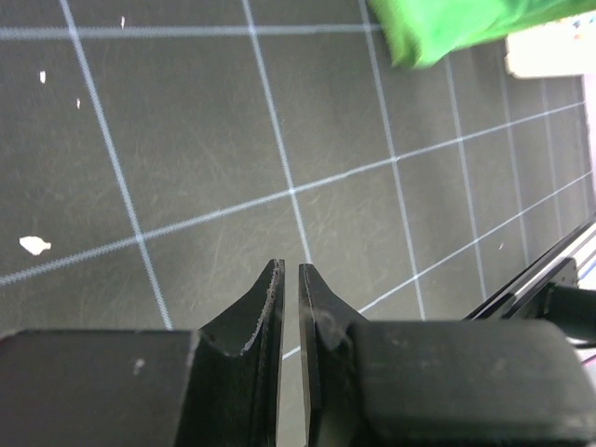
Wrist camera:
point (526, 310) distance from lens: 17.1 inches
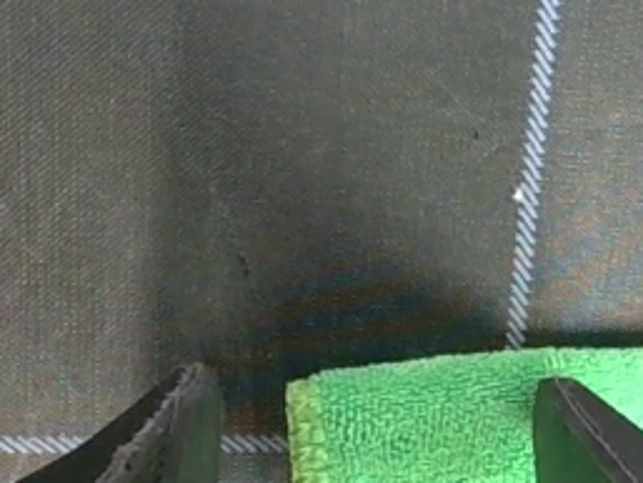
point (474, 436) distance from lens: 6.0 inches
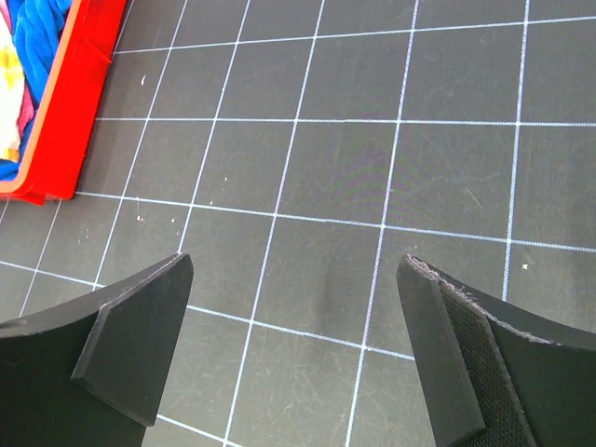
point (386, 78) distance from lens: 14.8 inches
